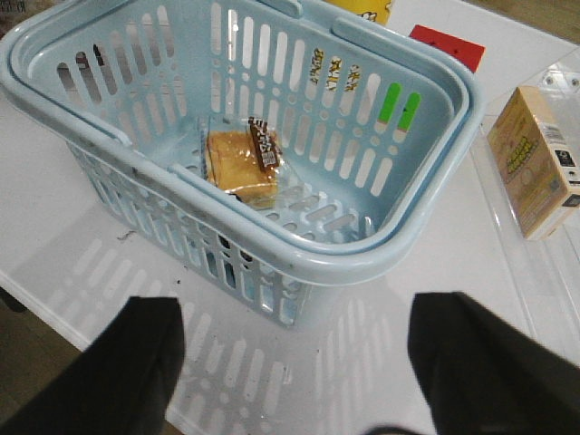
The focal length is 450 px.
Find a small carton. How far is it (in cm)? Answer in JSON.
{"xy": [538, 168], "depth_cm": 46.2}
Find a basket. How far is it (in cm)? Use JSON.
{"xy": [375, 113], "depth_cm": 40.2}
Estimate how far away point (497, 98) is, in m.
0.612
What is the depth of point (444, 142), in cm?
29.7
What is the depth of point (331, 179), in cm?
48.7
